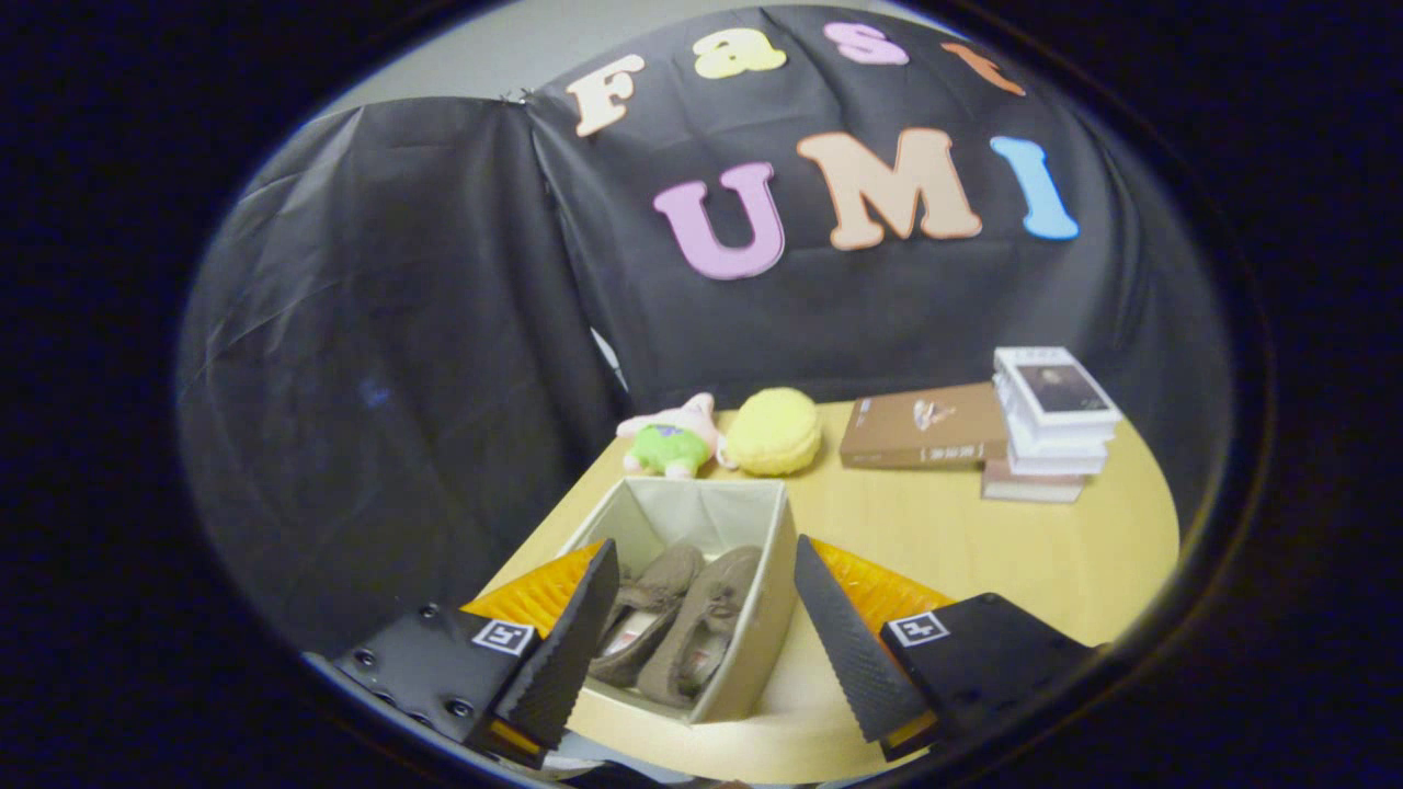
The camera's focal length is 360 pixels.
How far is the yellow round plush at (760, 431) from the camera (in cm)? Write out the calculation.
True span ≈ 15.0 cm
Edge pixels: (727, 431), (820, 431)
Span in pixels = 820 - 727 = 93 px
Distance from the camera = focal length × true span / span in pixels = 360 × 15.0 / 93 = 58.1 cm
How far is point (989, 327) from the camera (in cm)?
62.9
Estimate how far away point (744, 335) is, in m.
0.918
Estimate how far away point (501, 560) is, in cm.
61.8
